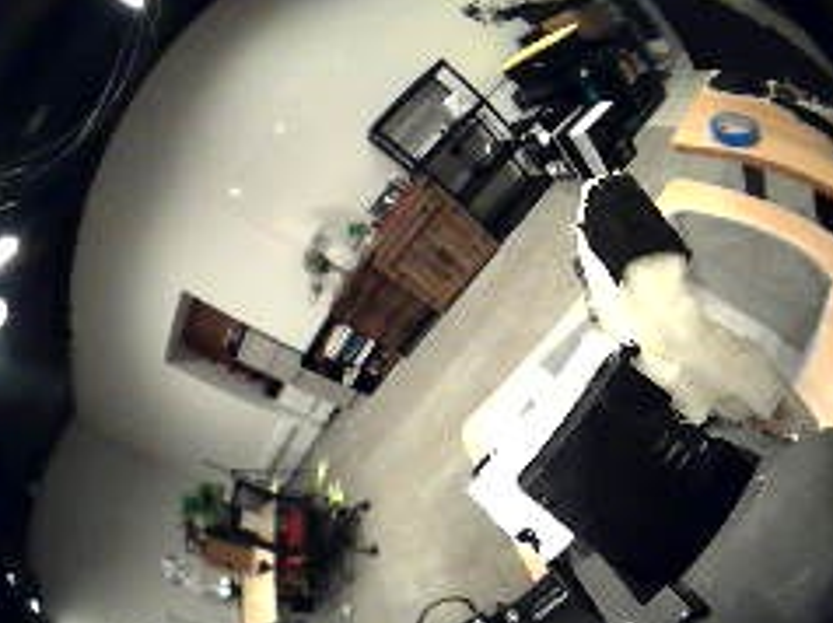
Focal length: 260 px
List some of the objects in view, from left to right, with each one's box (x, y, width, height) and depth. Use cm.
- wooden cabinet: [304, 182, 193, 210]; 206.8 cm
- black office chair: [308, 504, 70, 94]; 188.5 cm
- black metal shelf: [368, 60, 168, 168]; 196.5 cm

